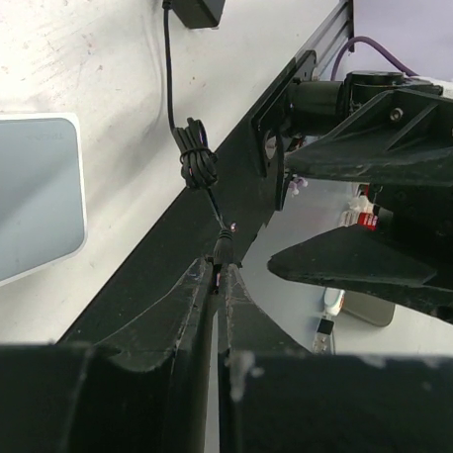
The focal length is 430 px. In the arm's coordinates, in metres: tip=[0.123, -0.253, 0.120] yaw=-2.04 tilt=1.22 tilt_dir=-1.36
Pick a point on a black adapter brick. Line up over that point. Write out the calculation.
Black adapter brick: at (206, 2)
Going straight down, the gripper lands at: (34, 235)
Error right in the image ≈ 0.150 m
Error up in the image ≈ 0.123 m
Image right, in the arm's axes = (cos(yaw), sin(yaw)) = (cos(-2.04), sin(-2.04)) = (-0.452, -0.892)
Image up, in the arm's axes = (-sin(yaw), cos(yaw)) = (0.892, -0.452)
Move = error right * image right + error up * image up = 0.150 * (-0.452, -0.892) + 0.123 * (0.892, -0.452) = (0.042, -0.189) m
Target = tip + move = (0.123, -0.253) + (0.042, -0.189) = (0.165, -0.442) m
Distance to move = sqrt(0.042^2 + (-0.189)^2) = 0.194 m
Lined up to begin with (within 0.02 m)? 0.194 >= 0.02, so no
